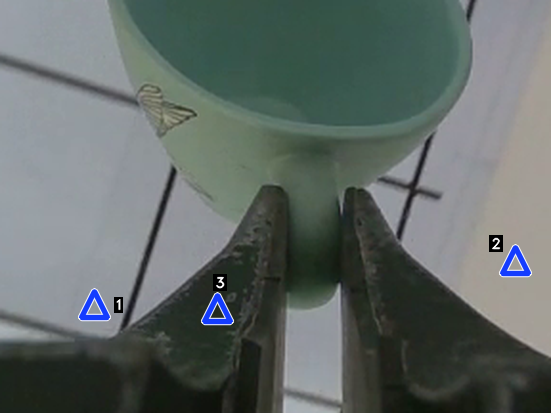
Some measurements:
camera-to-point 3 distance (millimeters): 89
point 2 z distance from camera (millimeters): 284
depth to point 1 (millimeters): 270
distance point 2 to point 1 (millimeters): 155
